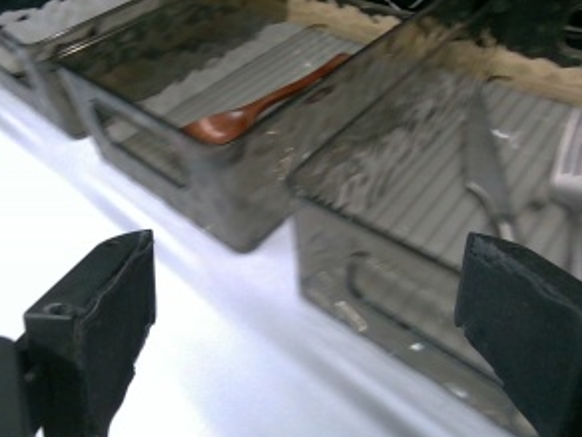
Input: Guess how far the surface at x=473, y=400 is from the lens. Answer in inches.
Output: 6.8 inches
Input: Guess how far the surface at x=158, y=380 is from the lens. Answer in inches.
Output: 7.7 inches
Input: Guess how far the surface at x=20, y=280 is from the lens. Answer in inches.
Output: 9.3 inches
